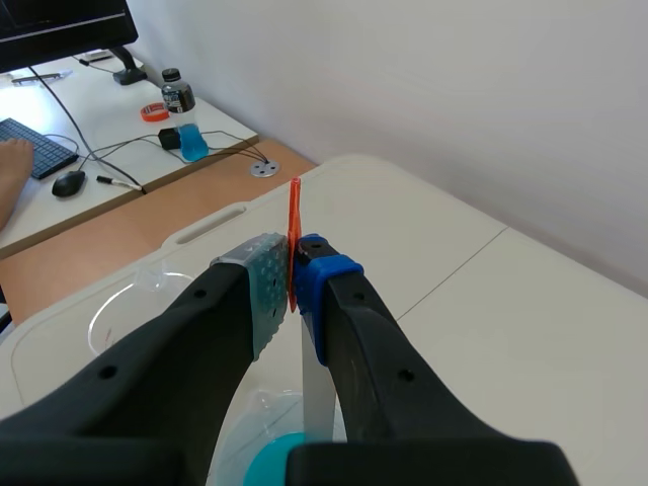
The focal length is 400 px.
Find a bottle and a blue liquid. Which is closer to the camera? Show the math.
Bottle: pixel (176, 90), depth ≈ 90.6 cm
Blue liquid: pixel (194, 149), depth ≈ 102.4 cm
Compare the depths: 90.6 < 102.4
Closer: bottle
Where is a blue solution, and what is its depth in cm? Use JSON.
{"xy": [266, 471], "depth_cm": 27.8}
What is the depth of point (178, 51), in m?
1.277
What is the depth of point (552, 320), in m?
0.389
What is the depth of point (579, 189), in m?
0.531
